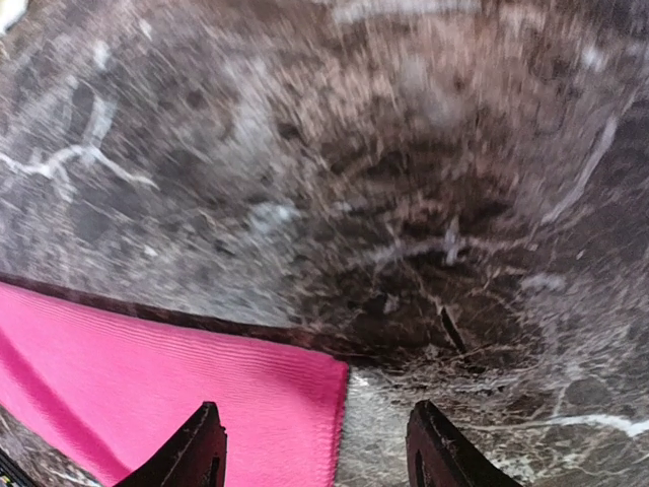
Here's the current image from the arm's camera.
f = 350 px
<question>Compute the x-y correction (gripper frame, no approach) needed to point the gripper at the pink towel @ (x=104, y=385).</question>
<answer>Left: 11.4 centimeters and down: 4.7 centimeters</answer>
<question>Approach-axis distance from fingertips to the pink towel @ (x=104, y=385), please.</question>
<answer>Approximately 4.3 centimeters</answer>
